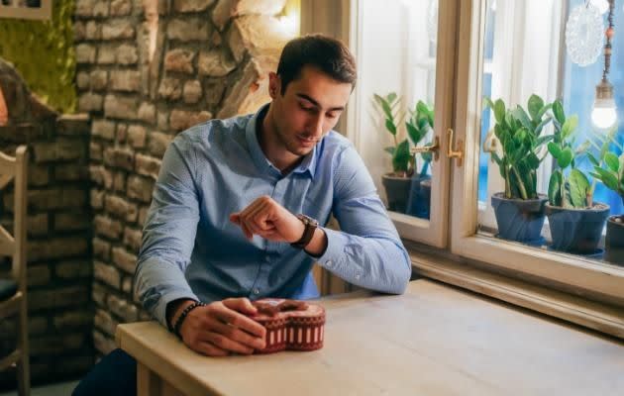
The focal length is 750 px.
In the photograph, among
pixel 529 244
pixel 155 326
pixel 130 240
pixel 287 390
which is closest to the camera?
pixel 287 390

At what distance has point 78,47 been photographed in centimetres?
350

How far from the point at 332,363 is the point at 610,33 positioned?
104cm

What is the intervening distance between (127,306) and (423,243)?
159cm

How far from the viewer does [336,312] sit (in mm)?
1788

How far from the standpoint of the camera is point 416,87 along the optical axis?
7.72 ft

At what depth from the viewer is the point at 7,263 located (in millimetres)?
3480

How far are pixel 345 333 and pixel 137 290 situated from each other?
1.60ft

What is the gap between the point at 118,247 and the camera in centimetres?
338

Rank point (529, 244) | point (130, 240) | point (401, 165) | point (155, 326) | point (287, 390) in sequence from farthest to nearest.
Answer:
point (130, 240) > point (401, 165) > point (529, 244) > point (155, 326) > point (287, 390)

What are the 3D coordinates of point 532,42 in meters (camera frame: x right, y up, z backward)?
(0.59, 0.42, -2.01)

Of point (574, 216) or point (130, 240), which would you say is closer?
point (574, 216)

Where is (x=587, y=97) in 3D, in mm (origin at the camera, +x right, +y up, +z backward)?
(686, 250, -1868)

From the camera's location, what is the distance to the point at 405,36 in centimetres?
238

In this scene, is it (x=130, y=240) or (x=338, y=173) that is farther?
(x=130, y=240)

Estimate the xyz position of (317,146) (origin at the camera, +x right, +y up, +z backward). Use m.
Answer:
(0.02, 0.15, -2.10)

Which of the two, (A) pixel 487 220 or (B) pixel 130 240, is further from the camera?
(B) pixel 130 240

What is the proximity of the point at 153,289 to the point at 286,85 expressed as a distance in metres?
0.62

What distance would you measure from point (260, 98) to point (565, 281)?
117 centimetres

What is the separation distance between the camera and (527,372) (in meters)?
1.43

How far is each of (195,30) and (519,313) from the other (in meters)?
1.50

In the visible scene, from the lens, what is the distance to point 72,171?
3.56m

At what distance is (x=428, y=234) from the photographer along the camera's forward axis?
7.22ft
